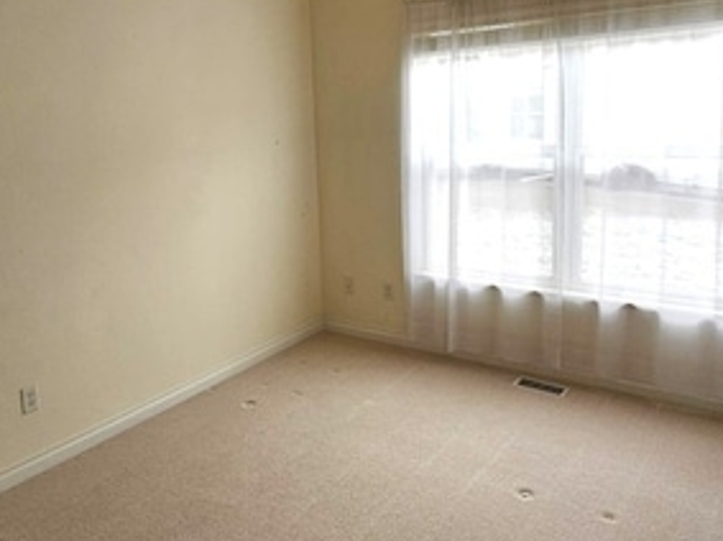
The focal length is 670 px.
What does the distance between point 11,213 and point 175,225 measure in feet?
2.87

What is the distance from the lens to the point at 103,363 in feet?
10.0

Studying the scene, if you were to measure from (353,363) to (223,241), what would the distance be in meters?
1.04

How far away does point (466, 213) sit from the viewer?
3.76 m

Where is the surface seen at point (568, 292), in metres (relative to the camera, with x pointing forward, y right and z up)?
(3.56, 1.04, -0.09)

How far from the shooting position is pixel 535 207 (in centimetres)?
354

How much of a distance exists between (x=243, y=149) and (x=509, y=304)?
170 centimetres

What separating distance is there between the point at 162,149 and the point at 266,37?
1.01 metres

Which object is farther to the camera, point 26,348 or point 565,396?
point 565,396

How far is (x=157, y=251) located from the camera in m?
3.26

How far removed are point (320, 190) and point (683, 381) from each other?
2249mm

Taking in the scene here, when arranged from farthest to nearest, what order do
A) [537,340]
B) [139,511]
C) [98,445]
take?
1. [537,340]
2. [98,445]
3. [139,511]

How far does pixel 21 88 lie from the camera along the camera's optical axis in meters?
2.55

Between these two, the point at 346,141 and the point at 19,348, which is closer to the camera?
the point at 19,348

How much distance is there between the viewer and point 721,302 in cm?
318

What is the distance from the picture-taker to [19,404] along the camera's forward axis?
2727 mm

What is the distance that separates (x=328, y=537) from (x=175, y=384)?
53.9 inches

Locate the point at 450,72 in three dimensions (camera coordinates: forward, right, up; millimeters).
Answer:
(3576, 467, 1082)

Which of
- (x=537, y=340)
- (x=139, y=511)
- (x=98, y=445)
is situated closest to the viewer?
(x=139, y=511)

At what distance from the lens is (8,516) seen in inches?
100

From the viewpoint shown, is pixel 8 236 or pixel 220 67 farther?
pixel 220 67

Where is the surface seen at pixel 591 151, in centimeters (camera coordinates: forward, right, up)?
(331, 110, 59)

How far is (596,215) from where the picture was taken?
338 centimetres
